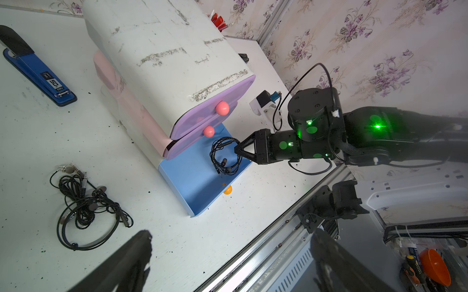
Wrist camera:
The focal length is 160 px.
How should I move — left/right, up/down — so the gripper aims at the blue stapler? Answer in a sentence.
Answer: Translate 34.5 centimetres left and 3.7 centimetres up.
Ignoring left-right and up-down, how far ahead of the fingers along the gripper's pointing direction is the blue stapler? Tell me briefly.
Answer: Roughly 27.5 centimetres ahead of the tips.
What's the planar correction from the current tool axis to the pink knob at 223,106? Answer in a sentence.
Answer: Go 1.3 centimetres left and 1.7 centimetres up.
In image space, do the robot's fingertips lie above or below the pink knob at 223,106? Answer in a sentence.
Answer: In the camera image, the robot's fingertips are below the pink knob at 223,106.
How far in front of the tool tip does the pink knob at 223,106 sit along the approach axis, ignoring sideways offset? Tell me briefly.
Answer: About 20.7 centimetres, forward only.
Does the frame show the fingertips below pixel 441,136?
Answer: Yes.
